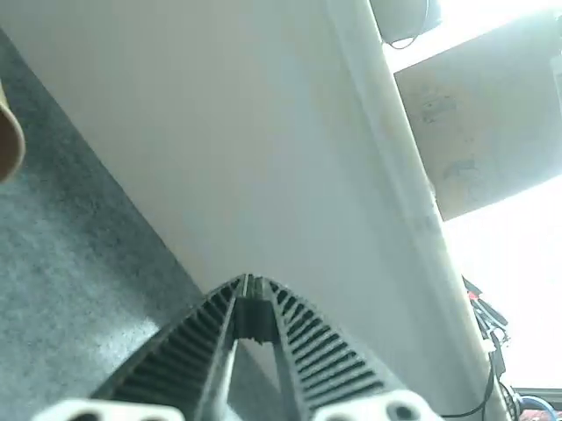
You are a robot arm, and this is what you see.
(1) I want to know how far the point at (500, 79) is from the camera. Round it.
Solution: 0.53 m.
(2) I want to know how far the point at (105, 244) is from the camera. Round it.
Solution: 0.33 m.
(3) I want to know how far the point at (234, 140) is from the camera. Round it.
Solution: 0.36 m.
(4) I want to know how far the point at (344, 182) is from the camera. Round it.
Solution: 0.38 m.
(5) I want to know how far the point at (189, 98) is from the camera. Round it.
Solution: 0.34 m.
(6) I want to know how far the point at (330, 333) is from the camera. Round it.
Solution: 0.10 m.
